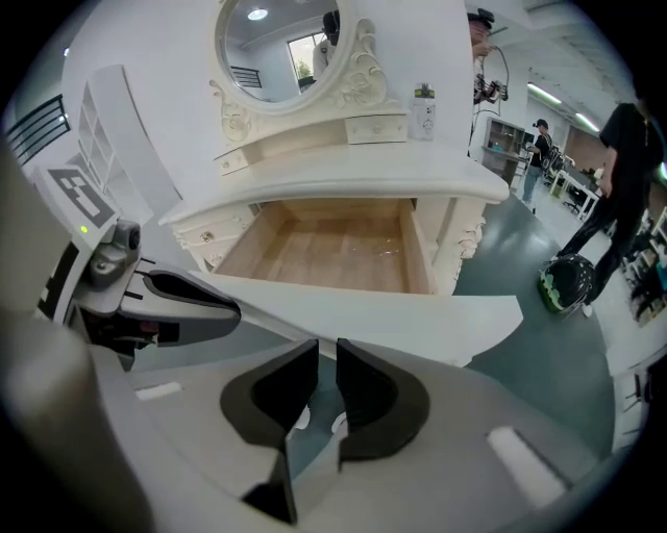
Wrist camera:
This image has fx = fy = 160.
(1) Find the real distance, not the image one, between the spot at pixel [303, 221] and the spot at pixel [246, 282]. No need to be exact. Don't use digits.
Solution: Twenty-eight centimetres.
(2) distance the spot at pixel [278, 295] and the panel at [365, 307]
No need to be exact. Don't use digits.
Solution: Eight centimetres.
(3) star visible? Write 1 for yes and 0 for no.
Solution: 0
(4) Answer this for the image: the spot at pixel [303, 145] closer to the camera than the spot at pixel [353, 298]? Write 1 for yes and 0 for no.
Solution: 0
